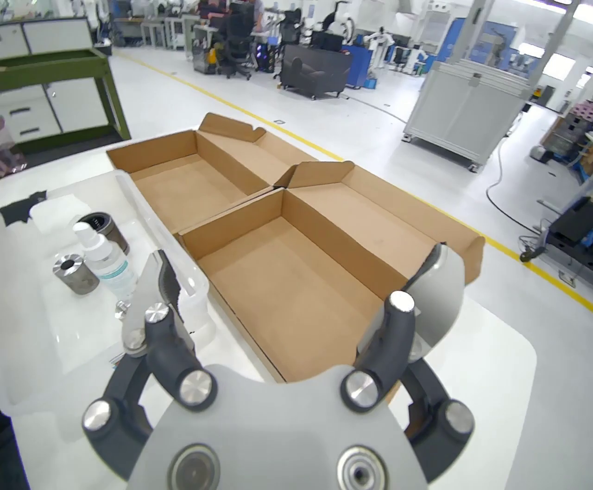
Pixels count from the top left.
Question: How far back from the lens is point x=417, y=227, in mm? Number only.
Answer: 466

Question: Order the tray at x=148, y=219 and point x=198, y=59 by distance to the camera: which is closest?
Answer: tray at x=148, y=219

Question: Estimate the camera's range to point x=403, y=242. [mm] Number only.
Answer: 396

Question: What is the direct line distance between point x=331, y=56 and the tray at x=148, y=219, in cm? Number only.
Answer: 323.7

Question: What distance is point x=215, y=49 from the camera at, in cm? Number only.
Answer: 315.8

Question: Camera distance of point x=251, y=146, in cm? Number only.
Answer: 64.4

